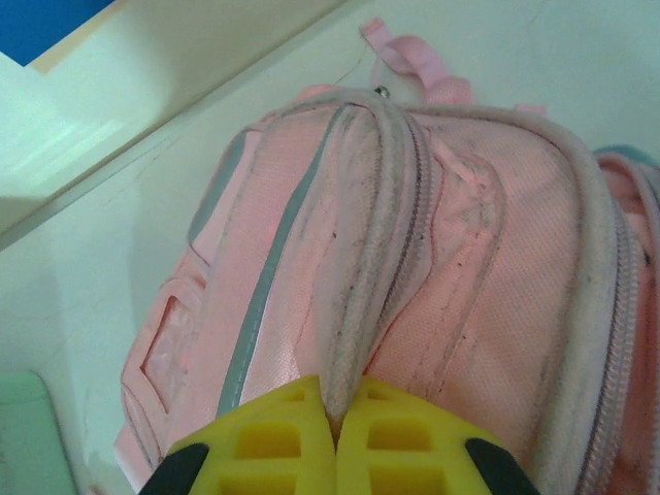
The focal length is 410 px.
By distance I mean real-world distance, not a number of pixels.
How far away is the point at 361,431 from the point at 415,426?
10 millimetres

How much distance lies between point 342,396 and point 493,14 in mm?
453

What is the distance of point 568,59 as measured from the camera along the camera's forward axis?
0.374 meters

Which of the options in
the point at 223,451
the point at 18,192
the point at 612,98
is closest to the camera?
the point at 223,451

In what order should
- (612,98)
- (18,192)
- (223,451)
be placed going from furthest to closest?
(18,192) → (612,98) → (223,451)

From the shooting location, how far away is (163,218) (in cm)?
45.8

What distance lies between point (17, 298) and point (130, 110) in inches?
10.49

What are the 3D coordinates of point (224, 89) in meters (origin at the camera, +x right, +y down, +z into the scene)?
(-0.129, -0.188, 0.487)

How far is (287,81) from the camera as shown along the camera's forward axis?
46.1 centimetres

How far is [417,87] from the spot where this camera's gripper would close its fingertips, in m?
0.381

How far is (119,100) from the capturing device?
45.8 cm

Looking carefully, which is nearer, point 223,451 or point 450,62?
point 223,451

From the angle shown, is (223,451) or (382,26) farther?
(382,26)

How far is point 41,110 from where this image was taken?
42.7 cm

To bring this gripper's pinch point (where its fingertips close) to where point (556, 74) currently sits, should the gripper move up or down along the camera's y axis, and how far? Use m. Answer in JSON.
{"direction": "up", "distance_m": 0.193}

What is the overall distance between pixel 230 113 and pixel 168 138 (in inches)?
3.39

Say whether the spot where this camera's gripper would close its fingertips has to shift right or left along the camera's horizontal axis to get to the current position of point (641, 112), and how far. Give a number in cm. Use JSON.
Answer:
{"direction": "right", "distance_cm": 26.5}

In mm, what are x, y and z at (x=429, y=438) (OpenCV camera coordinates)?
(16, 32, 66)

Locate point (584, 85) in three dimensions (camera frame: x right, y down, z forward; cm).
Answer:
(22.9, -14.5, 36.4)

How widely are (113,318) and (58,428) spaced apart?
12.0 cm

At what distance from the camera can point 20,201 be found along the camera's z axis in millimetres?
510

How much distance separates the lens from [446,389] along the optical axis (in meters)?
0.095

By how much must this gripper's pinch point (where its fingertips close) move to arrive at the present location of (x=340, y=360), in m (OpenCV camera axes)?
(0.000, -0.012, -0.014)

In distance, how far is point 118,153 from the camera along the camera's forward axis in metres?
0.511

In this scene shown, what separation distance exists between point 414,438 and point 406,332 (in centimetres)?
2.9

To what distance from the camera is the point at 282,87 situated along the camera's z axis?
461 mm
